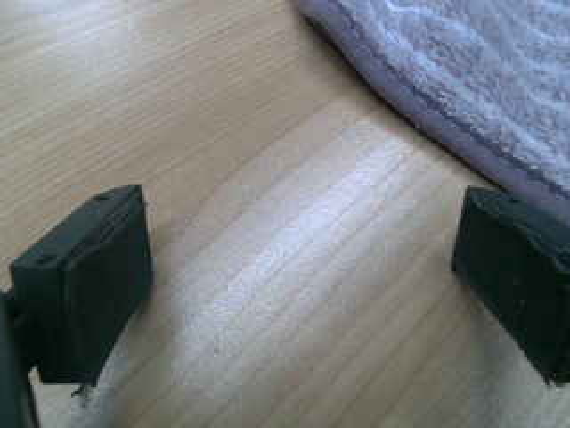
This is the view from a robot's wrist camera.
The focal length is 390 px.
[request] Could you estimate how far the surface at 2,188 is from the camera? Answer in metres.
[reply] Approx. 0.111 meters
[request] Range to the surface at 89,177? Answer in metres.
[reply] Approx. 0.114 meters
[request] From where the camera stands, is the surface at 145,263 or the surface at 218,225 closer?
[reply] The surface at 145,263
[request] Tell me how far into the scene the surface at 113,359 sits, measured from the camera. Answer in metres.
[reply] Approx. 0.093 meters
